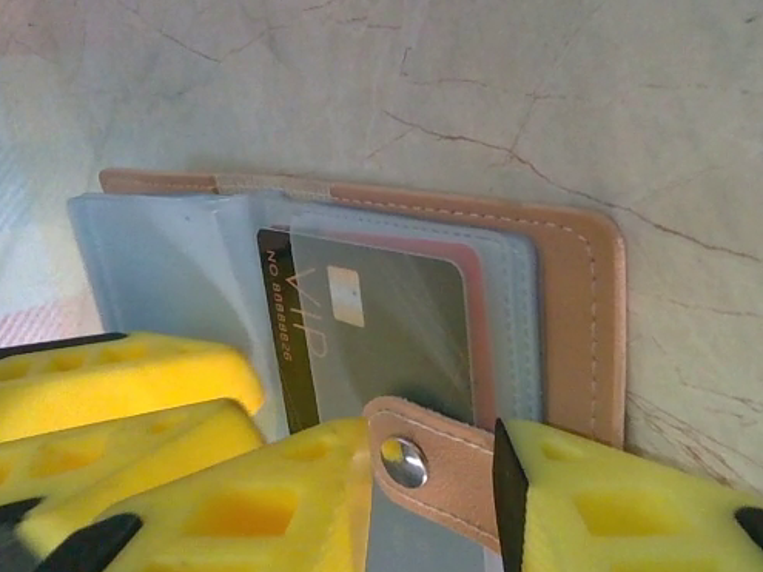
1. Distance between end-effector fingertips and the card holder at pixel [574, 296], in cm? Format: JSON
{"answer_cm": 3}
